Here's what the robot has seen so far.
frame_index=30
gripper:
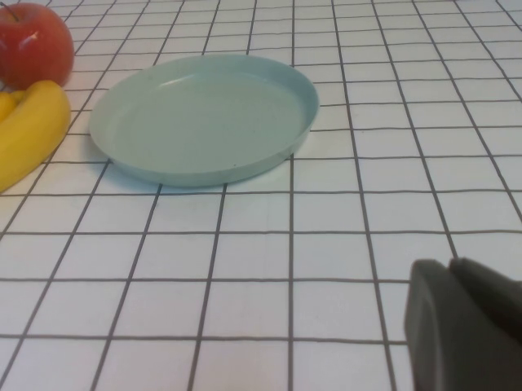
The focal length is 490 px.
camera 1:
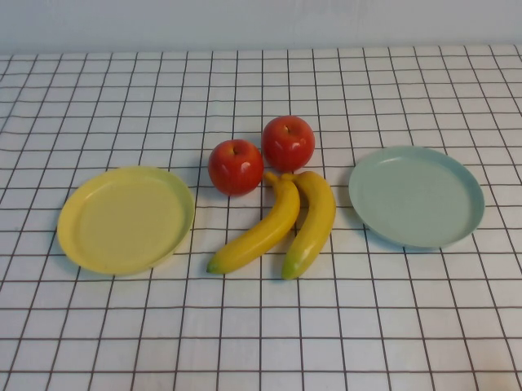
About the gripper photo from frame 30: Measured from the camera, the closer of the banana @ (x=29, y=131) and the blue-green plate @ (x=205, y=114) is the banana.
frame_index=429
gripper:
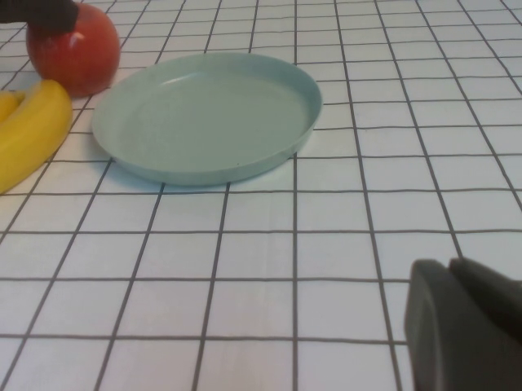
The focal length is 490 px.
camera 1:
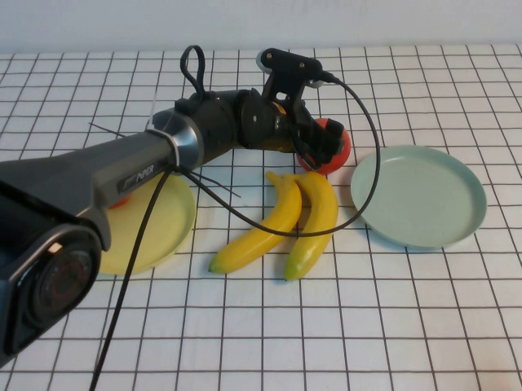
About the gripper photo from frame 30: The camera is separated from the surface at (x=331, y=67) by forty-nine centimetres.
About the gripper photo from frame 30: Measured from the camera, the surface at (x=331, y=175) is thirty-six centimetres away.
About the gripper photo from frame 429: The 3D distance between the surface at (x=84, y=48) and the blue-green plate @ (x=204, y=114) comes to twelve centimetres.
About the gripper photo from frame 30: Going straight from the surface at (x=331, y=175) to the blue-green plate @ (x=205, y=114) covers thirteen centimetres.
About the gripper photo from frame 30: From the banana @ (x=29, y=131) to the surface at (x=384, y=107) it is twenty-eight centimetres.
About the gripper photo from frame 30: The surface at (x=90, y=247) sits thirty-two centimetres from the camera.
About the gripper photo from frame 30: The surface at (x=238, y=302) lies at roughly twenty-eight centimetres from the camera.
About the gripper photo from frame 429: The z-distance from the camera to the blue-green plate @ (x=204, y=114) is forty-two centimetres.
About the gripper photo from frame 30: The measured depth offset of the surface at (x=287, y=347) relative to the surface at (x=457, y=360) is nineteen centimetres.
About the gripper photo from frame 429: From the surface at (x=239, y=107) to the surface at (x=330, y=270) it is twenty centimetres.
